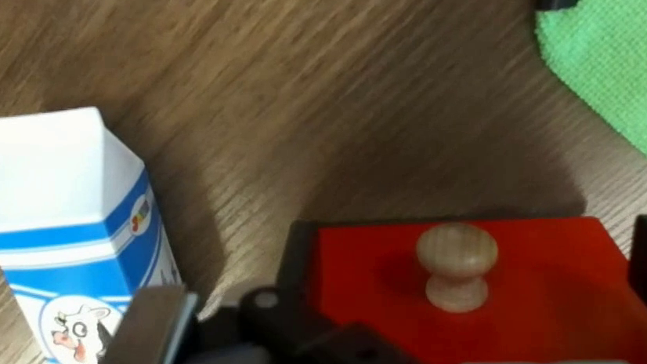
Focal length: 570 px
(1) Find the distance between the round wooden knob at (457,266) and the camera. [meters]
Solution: around 0.166 m
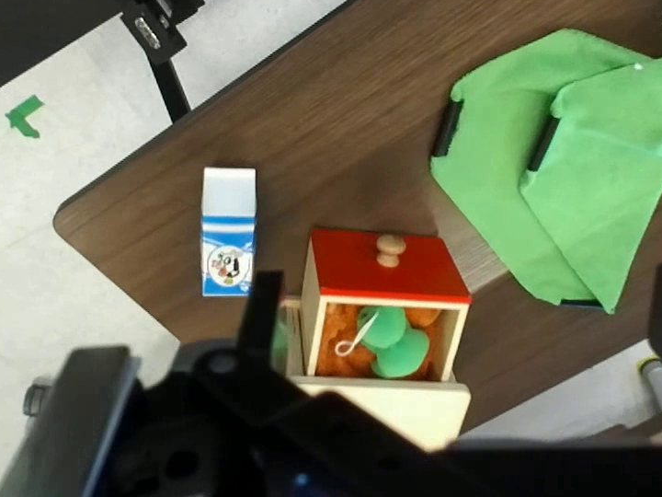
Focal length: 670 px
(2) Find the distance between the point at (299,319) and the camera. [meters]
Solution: around 0.612 m
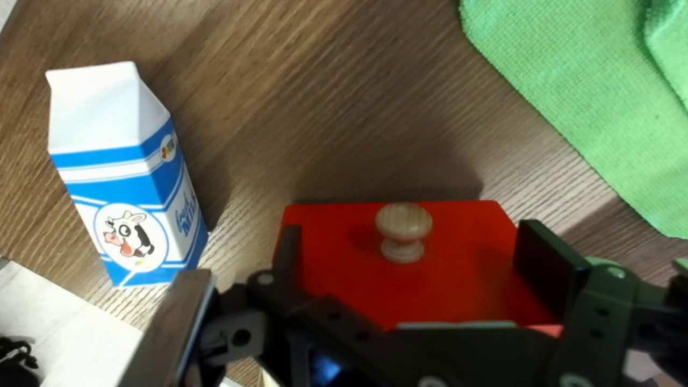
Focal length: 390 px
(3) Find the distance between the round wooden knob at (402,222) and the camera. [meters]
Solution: around 0.166 m
